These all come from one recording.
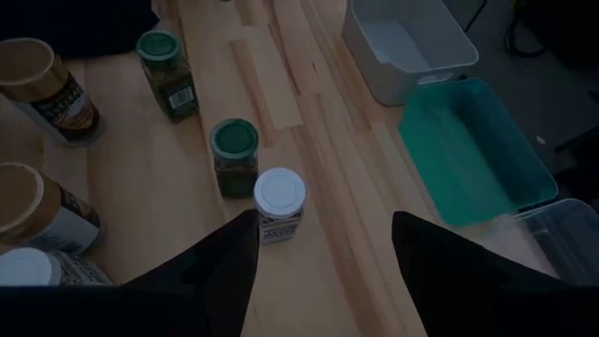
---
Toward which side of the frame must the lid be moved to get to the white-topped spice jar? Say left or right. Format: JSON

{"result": "left"}

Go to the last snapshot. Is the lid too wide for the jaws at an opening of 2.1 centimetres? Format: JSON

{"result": true}

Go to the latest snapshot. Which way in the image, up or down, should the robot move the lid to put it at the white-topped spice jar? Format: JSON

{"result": "down"}

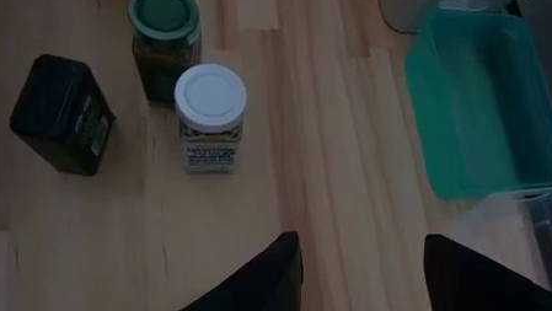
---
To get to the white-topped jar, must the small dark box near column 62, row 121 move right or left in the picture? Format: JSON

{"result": "right"}

